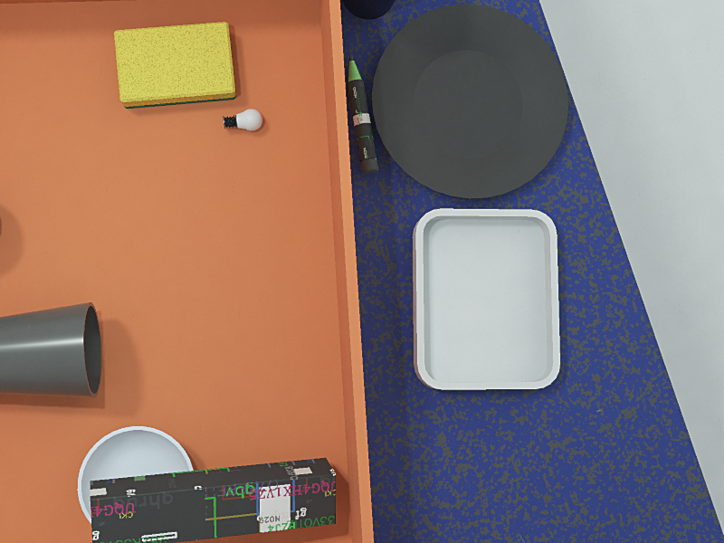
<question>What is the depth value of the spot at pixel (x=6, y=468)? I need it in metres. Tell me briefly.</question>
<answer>Roughly 0.809 metres.</answer>
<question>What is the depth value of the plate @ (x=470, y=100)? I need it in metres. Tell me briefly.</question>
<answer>Roughly 0.877 metres.</answer>
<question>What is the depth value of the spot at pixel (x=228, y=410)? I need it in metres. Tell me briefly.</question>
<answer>Roughly 0.830 metres.</answer>
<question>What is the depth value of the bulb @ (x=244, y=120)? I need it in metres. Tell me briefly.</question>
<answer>Roughly 0.841 metres.</answer>
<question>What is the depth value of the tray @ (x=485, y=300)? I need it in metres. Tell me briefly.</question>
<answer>Roughly 0.860 metres.</answer>
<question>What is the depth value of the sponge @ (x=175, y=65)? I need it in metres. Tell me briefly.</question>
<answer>Roughly 0.833 metres.</answer>
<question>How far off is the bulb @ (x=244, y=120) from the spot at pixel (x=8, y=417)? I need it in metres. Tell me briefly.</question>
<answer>Approximately 0.323 metres.</answer>
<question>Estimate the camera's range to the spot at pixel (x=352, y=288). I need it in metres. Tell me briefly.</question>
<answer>That's 0.733 metres.</answer>
